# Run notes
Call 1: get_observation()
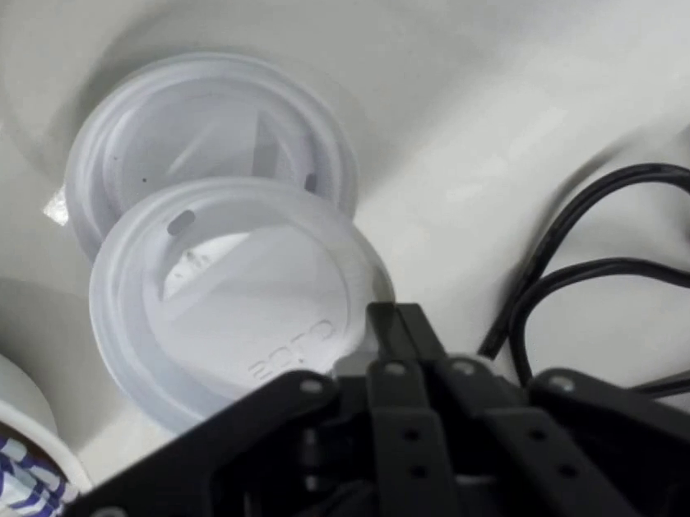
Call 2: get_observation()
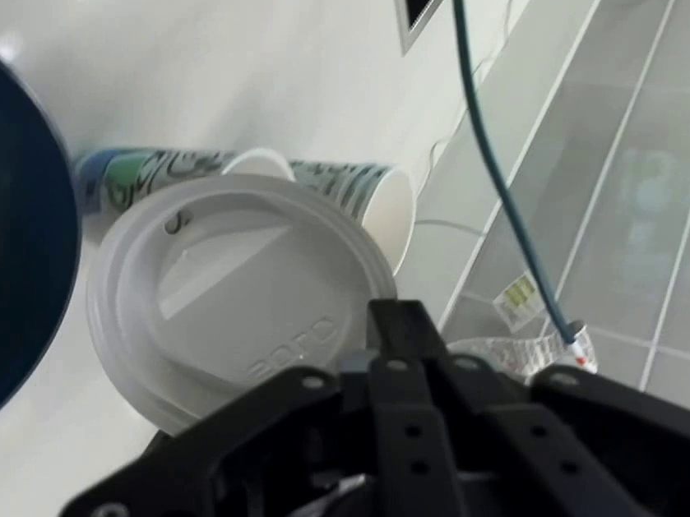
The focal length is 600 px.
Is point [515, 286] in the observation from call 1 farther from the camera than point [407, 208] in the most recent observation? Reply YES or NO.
NO

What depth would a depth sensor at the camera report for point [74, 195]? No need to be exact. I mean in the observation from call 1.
0.20 m

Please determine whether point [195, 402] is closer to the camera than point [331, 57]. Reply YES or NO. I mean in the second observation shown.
YES

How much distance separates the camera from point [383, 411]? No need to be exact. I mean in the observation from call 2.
0.10 m

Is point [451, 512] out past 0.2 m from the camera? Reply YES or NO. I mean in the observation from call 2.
NO

